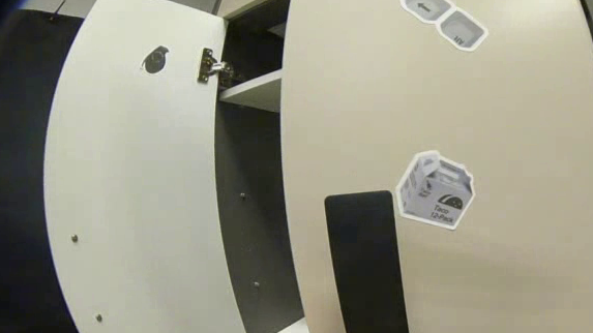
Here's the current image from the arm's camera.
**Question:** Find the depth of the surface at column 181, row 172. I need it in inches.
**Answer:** 17.3

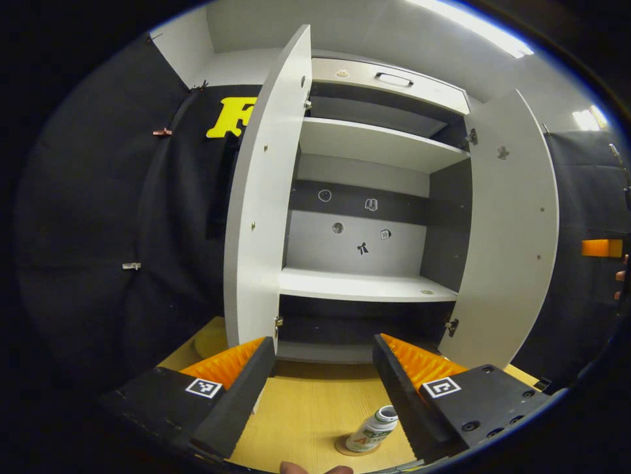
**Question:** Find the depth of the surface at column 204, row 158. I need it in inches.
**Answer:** 31.1

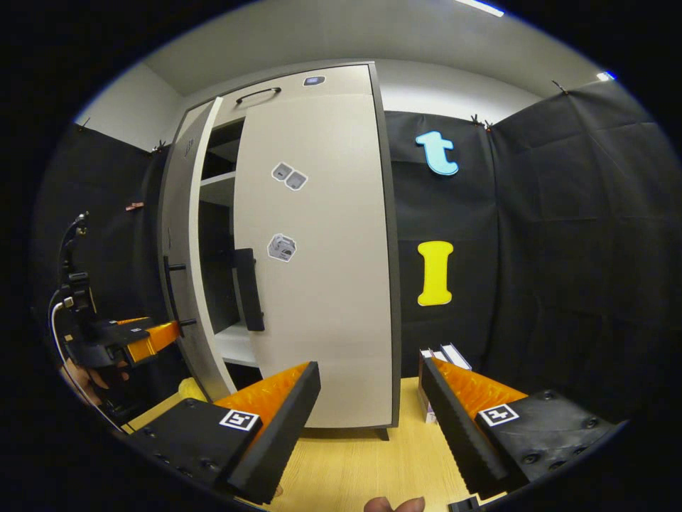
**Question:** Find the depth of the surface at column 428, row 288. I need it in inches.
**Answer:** 38.1

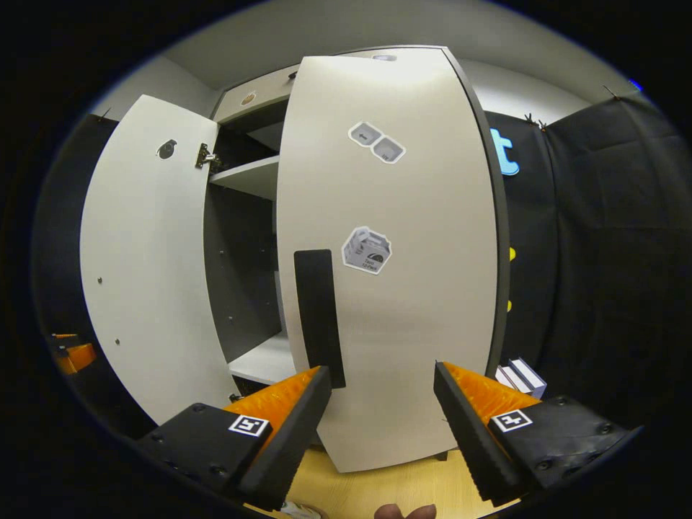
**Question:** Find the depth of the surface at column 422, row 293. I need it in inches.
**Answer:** 10.2

